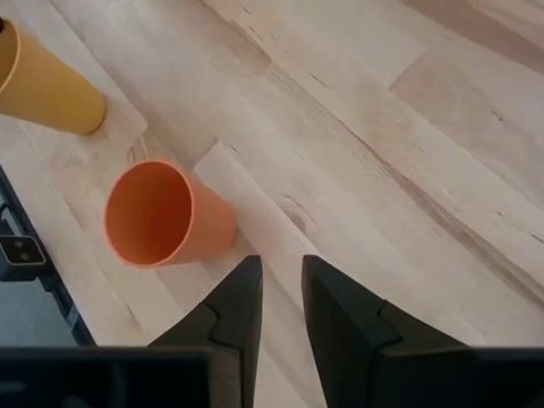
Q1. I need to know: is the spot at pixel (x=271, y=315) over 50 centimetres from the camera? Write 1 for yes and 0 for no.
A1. 0

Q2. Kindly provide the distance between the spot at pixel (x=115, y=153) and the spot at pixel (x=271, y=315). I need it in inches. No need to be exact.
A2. 10 inches

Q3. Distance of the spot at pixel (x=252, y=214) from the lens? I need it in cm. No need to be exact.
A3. 35 centimetres

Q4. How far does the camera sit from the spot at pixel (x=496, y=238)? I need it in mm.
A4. 282 millimetres

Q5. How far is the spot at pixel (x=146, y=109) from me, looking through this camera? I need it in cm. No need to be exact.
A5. 41 centimetres

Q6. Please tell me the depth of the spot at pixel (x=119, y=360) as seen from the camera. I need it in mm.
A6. 33 millimetres

